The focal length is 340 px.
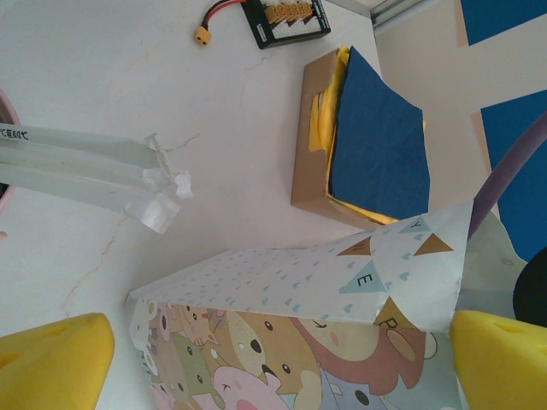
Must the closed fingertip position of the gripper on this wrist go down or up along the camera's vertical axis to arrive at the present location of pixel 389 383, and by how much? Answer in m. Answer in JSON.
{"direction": "down", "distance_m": 0.024}

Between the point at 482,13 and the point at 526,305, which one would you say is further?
the point at 482,13

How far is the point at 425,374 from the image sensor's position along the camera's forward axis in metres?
0.099

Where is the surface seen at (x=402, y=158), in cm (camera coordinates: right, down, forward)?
(18.9, -6.8, 49.2)

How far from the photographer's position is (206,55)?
364 millimetres

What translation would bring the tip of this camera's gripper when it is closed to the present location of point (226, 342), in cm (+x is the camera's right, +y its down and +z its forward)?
(-2.6, 3.6, 7.9)

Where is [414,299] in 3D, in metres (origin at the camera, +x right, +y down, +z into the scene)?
(0.046, 0.031, 0.109)

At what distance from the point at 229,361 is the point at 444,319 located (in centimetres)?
11.9

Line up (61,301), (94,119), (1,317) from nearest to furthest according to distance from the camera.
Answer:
(1,317) < (61,301) < (94,119)

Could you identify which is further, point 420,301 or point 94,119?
point 94,119

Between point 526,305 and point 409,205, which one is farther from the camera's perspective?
point 409,205

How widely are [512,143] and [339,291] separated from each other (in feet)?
1.897

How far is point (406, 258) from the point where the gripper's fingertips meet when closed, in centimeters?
6.9

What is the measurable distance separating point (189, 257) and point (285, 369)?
20.0 centimetres

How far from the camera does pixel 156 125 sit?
12.49 inches

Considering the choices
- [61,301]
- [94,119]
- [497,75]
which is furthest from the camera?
[497,75]

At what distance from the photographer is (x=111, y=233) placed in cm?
28.0

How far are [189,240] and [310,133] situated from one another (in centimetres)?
20.1

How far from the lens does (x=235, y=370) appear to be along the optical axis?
0.572 feet

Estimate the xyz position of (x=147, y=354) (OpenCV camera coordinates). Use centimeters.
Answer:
(-9.9, 11.7, 26.1)

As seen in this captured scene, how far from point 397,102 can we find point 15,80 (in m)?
0.461

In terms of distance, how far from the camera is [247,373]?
6.59 inches

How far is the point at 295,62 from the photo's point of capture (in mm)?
460

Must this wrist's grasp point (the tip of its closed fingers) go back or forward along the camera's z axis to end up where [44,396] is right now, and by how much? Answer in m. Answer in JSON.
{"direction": "back", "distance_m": 0.025}

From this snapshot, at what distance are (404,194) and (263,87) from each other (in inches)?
9.78

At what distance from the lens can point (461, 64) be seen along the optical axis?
590 millimetres

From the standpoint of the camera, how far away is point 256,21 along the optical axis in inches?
15.97
